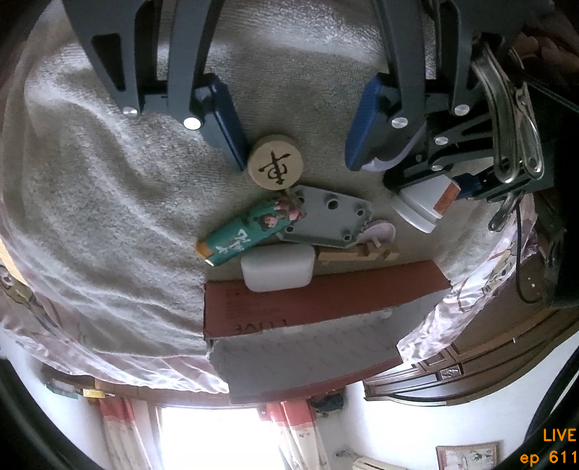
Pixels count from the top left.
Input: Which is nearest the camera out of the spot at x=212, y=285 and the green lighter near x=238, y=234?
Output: The green lighter near x=238, y=234
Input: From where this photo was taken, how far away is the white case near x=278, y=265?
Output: Around 0.155 meters
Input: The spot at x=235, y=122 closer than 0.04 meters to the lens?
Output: No
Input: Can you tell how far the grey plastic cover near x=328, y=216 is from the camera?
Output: Around 0.154 meters
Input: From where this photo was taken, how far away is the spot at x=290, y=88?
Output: Around 0.098 meters
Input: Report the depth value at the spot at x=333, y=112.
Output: Around 0.112 meters
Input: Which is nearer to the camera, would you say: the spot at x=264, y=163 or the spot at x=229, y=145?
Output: The spot at x=229, y=145
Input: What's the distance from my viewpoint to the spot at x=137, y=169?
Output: Around 0.100 meters
